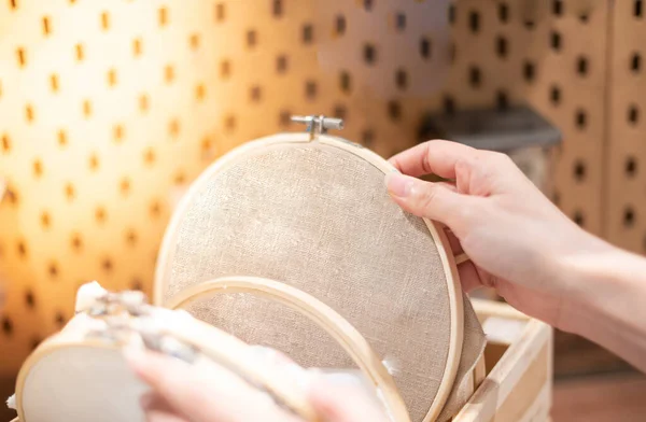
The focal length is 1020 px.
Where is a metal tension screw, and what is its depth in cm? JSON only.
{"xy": [319, 124], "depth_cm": 72.1}
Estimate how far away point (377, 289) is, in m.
0.707
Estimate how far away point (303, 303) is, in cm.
64.1
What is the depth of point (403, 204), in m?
0.695
